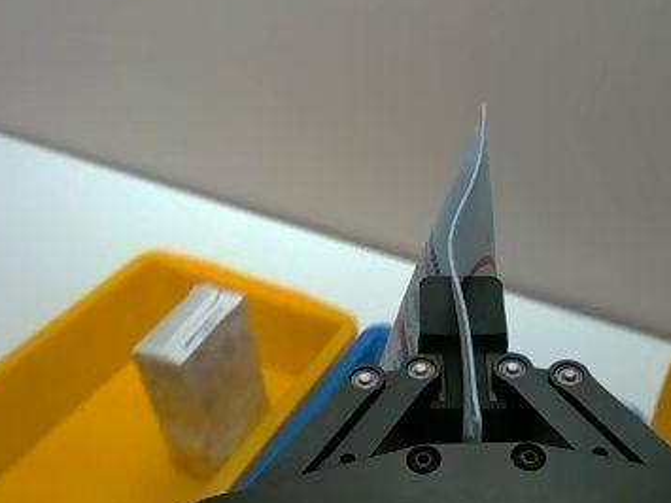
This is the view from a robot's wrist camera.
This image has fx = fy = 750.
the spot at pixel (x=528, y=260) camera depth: 56 cm
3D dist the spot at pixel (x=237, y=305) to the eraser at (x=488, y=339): eraser not visible
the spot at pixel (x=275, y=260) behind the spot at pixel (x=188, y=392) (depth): 23 cm
